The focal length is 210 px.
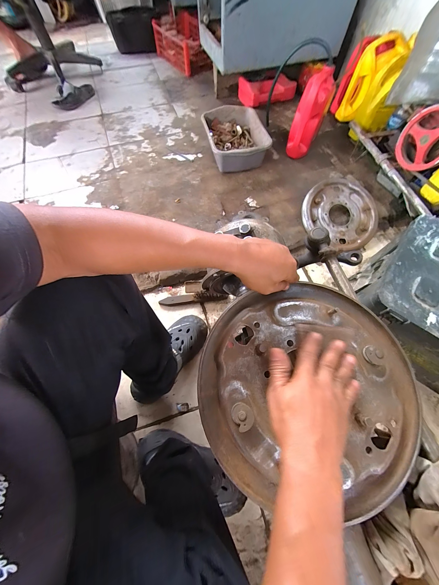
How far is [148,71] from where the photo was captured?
117.6 cm

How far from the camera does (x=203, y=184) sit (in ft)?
3.10

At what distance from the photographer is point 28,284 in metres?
0.21

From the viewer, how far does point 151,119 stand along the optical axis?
42.19 inches

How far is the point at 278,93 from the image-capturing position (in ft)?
3.31

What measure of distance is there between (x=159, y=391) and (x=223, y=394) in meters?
0.30

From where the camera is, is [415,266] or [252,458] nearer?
[252,458]

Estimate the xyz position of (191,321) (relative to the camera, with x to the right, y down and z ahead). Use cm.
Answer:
(-8.6, 9.0, 64.7)

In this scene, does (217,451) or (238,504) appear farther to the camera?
(238,504)

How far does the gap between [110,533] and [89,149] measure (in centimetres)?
134.0

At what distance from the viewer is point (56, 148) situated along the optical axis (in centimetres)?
97.7

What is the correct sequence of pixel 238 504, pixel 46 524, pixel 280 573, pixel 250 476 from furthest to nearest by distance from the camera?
1. pixel 238 504
2. pixel 250 476
3. pixel 46 524
4. pixel 280 573

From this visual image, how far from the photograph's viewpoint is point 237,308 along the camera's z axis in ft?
1.12

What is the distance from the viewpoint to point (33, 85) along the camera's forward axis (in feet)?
3.46

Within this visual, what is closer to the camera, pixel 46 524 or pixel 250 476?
pixel 46 524

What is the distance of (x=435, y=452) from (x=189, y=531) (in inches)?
13.61

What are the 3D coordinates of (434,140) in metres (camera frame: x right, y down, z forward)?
(0.669, -0.472, 0.651)

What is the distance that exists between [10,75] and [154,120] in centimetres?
73.1

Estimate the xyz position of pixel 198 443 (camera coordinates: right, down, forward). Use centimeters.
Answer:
(-5.5, 40.0, 55.5)

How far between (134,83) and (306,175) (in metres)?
1.09

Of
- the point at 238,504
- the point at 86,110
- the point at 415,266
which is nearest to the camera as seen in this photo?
the point at 238,504

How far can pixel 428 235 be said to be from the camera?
56.6 centimetres

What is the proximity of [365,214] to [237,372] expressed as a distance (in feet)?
2.79
